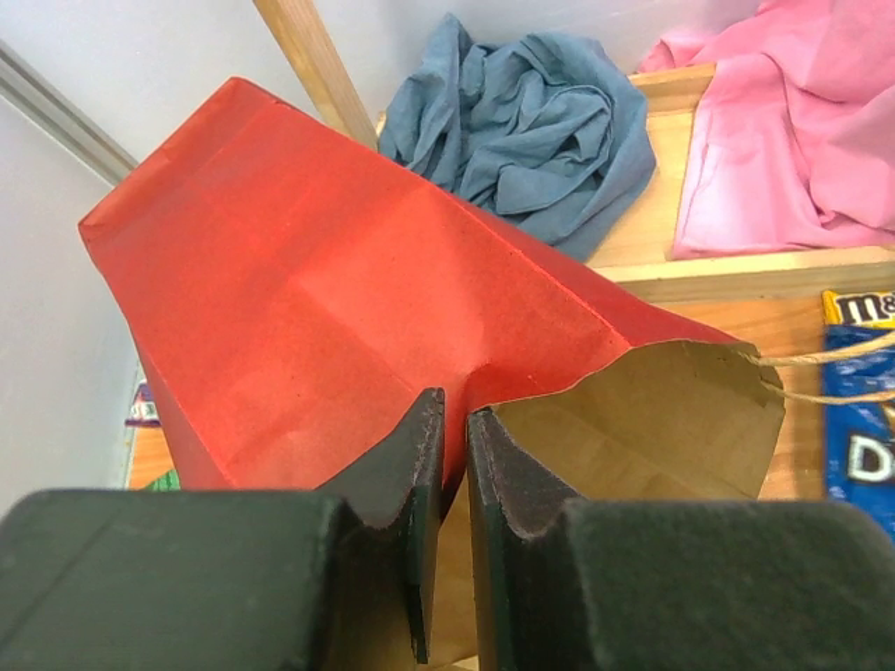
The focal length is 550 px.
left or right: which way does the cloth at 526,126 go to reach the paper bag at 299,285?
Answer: Left
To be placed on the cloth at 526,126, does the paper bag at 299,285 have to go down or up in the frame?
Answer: Up
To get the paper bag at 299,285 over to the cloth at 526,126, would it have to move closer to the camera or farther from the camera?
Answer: Farther
